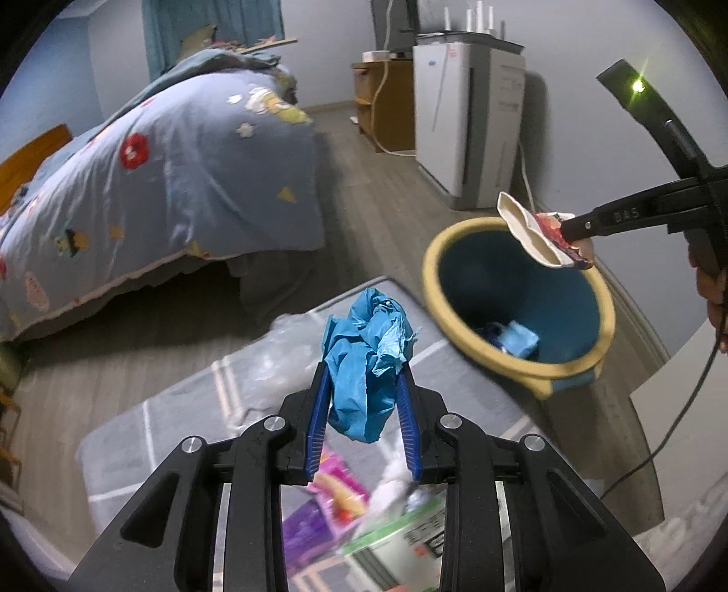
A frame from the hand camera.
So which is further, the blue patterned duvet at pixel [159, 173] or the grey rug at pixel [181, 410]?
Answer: blue patterned duvet
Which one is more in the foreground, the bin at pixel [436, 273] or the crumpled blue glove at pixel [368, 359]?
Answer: crumpled blue glove
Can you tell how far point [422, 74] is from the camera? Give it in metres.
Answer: 0.723
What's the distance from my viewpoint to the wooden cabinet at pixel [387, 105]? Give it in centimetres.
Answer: 109.7
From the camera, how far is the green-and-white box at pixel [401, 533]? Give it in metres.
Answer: 0.143
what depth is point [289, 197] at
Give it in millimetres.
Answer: 448
